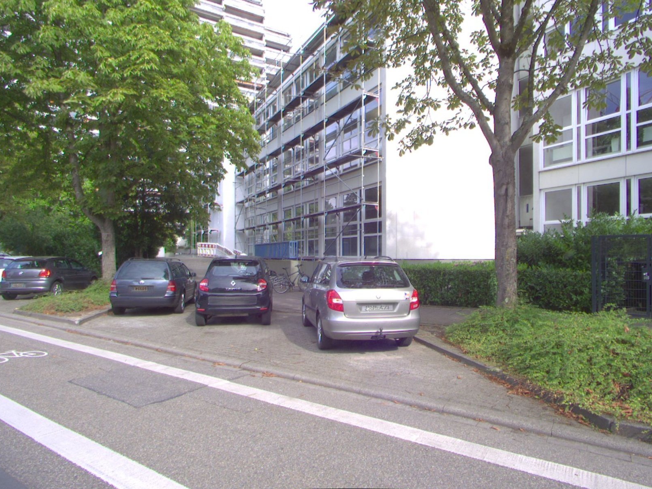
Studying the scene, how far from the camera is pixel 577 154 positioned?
1559 centimetres

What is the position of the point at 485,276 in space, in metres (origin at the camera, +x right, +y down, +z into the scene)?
(4.36, 0.84, 10.66)

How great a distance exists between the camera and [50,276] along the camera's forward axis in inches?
572

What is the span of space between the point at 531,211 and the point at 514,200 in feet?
43.4

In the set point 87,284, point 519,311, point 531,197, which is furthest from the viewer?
point 531,197

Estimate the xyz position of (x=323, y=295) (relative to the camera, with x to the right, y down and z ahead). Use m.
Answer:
(-0.04, 0.80, 6.51)

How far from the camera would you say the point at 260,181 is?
105 ft

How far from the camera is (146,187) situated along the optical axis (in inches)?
738

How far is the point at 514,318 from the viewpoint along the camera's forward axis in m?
6.37

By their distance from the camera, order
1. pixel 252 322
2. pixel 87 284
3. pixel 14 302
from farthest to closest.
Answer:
pixel 87 284 > pixel 14 302 > pixel 252 322

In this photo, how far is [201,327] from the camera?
894 cm

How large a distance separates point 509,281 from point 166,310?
9.09 meters

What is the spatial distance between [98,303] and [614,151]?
1844 cm

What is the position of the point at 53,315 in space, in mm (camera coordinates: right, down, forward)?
(-6405, 1616, 9819)

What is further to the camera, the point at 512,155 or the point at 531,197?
the point at 531,197

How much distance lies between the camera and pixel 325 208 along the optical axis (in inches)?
786

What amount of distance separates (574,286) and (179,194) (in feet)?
59.8

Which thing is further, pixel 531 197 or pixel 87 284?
pixel 531 197

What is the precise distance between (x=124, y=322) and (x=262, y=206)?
63.0 feet

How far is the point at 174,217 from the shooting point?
20.5 m

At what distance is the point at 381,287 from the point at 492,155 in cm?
317

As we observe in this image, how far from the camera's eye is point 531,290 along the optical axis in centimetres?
1013

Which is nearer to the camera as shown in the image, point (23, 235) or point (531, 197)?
point (531, 197)
